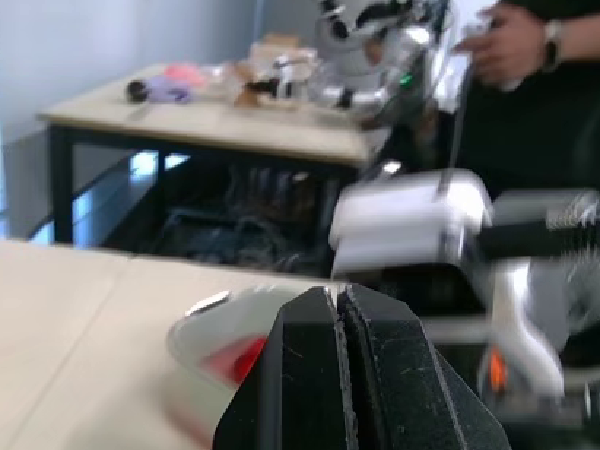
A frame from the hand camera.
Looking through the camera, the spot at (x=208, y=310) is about 474 mm away.
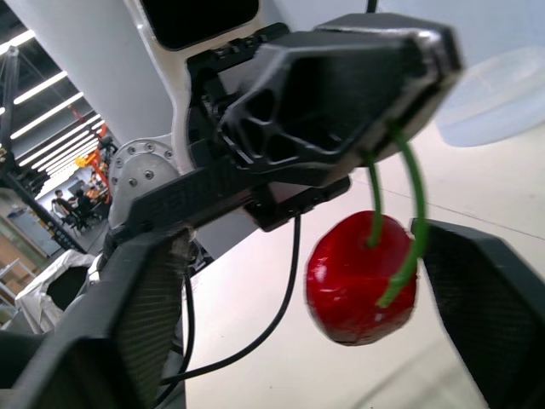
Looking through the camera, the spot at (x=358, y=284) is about 76 mm away.
